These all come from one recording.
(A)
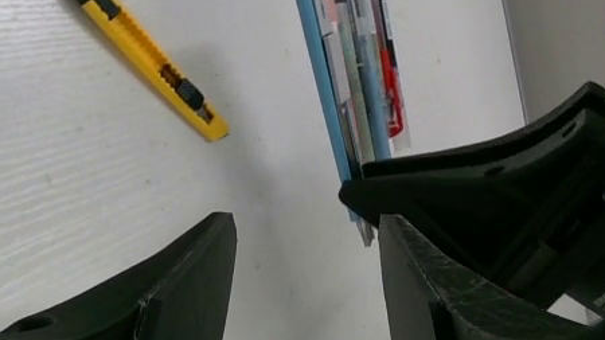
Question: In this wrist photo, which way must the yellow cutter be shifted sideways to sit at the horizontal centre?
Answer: right

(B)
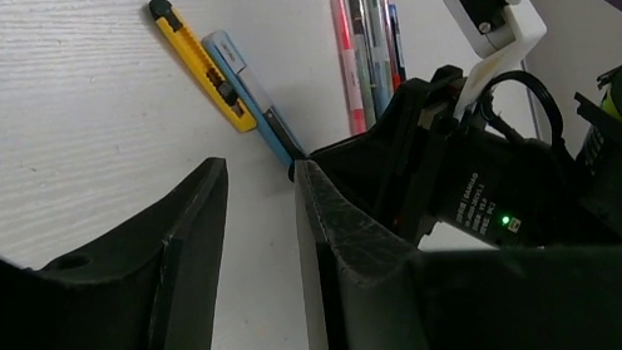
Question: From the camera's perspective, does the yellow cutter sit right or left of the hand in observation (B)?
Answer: left

